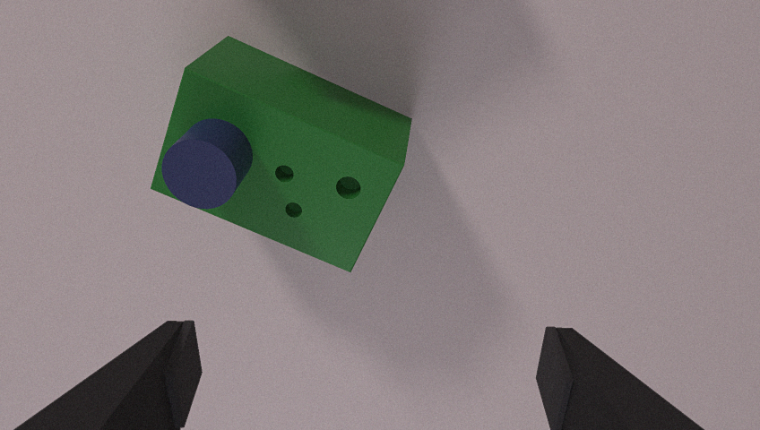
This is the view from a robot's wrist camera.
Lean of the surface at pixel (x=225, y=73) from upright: 0 degrees
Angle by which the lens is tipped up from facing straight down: 29 degrees
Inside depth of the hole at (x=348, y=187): 0.8 cm
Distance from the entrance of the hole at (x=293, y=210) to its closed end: 0.5 cm
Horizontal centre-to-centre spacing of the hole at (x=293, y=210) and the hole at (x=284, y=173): 1.5 cm
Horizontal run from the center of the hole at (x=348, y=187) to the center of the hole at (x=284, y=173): 2.4 cm
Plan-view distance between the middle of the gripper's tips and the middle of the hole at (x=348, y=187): 2.2 cm
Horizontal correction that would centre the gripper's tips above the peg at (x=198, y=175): 6.8 cm
